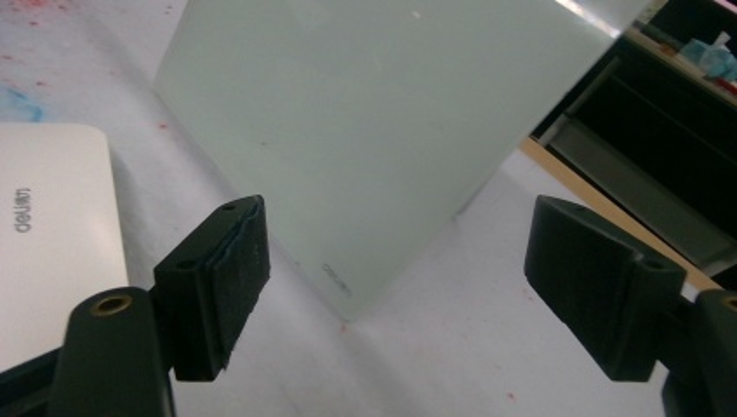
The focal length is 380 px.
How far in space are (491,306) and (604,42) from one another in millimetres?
167

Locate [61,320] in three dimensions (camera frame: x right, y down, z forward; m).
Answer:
(-0.108, 0.040, 0.133)

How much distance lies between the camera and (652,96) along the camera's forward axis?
1237 mm

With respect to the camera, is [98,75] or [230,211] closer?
[230,211]

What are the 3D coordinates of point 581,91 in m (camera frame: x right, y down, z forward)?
(0.788, -0.432, 1.385)

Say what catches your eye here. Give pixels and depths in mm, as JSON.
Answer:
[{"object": "eraser block", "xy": [53, 235], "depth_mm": 149}, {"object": "board", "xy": [374, 131], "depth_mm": 182}]

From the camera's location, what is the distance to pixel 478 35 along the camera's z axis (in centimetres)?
15.7

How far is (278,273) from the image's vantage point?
0.205m

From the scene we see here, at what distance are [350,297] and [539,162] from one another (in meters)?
0.342

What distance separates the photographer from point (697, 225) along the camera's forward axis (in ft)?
4.189

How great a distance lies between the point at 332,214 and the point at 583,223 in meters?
0.133

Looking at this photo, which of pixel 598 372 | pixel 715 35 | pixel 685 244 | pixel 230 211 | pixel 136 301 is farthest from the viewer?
pixel 685 244

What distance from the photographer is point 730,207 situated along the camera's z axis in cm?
120.2

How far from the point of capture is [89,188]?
0.168 metres

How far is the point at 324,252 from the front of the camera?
20.1 cm

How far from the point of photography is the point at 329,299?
203 mm

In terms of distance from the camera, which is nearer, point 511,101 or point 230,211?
point 230,211

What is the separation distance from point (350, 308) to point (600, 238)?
142mm
